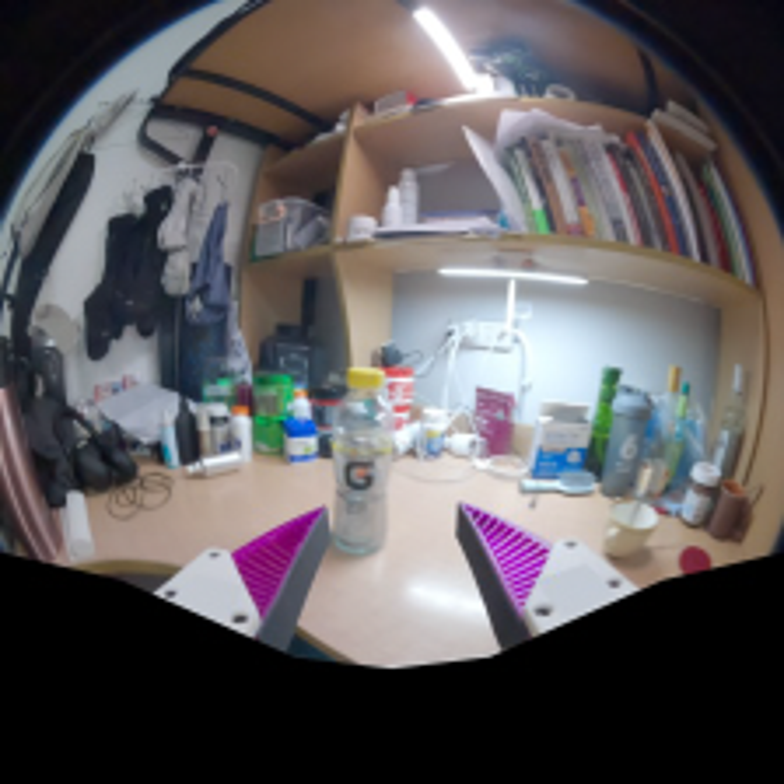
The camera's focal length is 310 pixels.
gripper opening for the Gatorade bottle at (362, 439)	6.4cm
